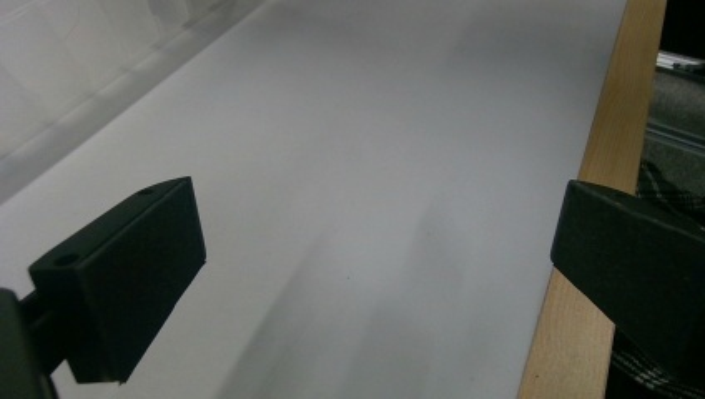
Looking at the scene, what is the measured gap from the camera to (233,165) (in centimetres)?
17.1

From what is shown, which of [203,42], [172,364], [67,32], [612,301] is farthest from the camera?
[203,42]

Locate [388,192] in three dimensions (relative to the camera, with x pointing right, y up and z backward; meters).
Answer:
(0.016, 0.004, -0.165)

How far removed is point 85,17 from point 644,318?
237 millimetres

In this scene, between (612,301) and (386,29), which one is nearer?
(612,301)

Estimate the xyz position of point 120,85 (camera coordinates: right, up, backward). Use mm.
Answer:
(-129, 64, -200)

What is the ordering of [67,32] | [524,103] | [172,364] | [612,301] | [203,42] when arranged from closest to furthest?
[612,301]
[172,364]
[67,32]
[524,103]
[203,42]

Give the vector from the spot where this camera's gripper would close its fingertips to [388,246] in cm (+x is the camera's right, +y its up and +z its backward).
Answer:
(0.5, -1.7, -3.7)

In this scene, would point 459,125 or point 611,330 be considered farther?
point 459,125

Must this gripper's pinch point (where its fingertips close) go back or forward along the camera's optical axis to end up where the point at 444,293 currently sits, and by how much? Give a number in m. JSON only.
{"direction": "forward", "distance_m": 0.026}

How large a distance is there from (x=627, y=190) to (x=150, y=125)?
23.6 cm

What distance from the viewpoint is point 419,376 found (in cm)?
12.0

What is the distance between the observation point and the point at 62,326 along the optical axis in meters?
0.060

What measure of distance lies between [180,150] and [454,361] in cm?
15.2

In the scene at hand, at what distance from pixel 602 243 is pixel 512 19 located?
225 mm

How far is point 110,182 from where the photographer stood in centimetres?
16.3

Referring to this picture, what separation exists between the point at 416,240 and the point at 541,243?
53mm

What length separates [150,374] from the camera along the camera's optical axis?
4.66 inches

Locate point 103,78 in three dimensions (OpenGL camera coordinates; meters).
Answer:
(-0.135, 0.066, -0.194)

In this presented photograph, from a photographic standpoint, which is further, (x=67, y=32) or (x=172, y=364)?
(x=67, y=32)

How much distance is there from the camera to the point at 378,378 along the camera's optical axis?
0.120 meters

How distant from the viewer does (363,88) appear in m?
0.204

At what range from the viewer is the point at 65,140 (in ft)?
0.578

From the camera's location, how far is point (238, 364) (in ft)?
0.396

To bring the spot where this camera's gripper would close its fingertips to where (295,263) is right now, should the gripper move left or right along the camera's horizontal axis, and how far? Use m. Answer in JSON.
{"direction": "left", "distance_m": 0.033}

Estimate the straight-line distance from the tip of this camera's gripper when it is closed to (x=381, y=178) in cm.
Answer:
5.8
